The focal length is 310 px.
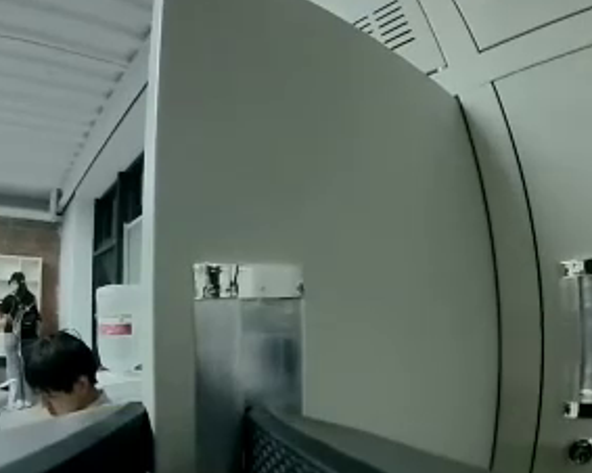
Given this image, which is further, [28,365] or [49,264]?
[49,264]

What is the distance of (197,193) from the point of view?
9.6 cm

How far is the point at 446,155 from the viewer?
19.0 centimetres

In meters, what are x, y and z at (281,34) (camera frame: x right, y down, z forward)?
(-0.002, -0.086, 0.127)

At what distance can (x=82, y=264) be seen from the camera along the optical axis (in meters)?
3.20

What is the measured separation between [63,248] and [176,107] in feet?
14.96

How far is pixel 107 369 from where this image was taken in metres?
1.37

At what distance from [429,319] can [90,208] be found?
4185 mm

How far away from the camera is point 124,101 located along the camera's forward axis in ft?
6.77

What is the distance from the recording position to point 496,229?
0.22m

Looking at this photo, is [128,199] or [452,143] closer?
[452,143]

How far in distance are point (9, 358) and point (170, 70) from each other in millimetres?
3823

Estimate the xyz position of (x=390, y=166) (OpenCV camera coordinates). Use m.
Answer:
(0.044, -0.032, 0.150)

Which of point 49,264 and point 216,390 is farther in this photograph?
point 49,264

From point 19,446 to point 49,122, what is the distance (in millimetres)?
3230

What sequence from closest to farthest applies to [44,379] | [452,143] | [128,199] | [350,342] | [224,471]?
1. [224,471]
2. [350,342]
3. [452,143]
4. [44,379]
5. [128,199]

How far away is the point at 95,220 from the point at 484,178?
4105mm

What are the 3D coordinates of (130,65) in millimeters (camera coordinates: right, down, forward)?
(-1100, -1255, 1911)

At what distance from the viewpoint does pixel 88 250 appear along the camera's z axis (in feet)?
10.79

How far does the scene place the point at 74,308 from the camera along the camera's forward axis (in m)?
3.03

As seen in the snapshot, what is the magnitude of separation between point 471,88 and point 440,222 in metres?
0.16

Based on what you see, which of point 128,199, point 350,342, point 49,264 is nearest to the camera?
point 350,342

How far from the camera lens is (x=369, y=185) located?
5.47 inches
